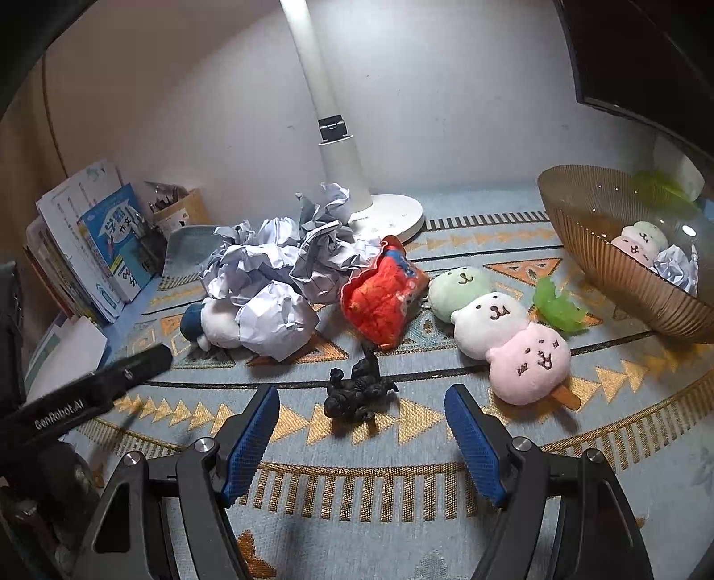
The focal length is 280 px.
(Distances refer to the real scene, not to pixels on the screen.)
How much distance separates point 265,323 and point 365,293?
0.231 feet

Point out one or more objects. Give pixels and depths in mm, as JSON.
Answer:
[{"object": "small black plastic dinosaur figurine", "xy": [357, 393], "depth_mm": 153}, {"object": "three-ball pastel plush skewer", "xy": [504, 326], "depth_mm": 142}, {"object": "patterned blue mat", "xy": [402, 486], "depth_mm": 119}]

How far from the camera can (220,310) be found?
211 mm

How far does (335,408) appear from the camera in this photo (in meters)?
0.145

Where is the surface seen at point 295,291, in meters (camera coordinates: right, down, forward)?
(-0.050, -0.019, 0.207)

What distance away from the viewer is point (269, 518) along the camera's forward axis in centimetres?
11.6

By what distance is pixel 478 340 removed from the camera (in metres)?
0.147

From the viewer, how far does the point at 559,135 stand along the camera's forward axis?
27.3 cm

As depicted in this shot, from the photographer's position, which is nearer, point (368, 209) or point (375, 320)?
point (375, 320)

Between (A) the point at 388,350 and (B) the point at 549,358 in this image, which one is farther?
(A) the point at 388,350

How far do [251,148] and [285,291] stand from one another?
1.033 ft

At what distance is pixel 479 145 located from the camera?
31.9 cm

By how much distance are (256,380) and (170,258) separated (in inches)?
13.43

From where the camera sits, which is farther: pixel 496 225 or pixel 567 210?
pixel 496 225

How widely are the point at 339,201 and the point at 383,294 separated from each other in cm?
13.6

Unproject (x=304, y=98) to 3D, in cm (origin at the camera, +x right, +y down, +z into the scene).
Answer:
(-8.0, -31.1, 29.8)

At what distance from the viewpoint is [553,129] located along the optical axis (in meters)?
0.270

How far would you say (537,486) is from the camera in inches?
2.02
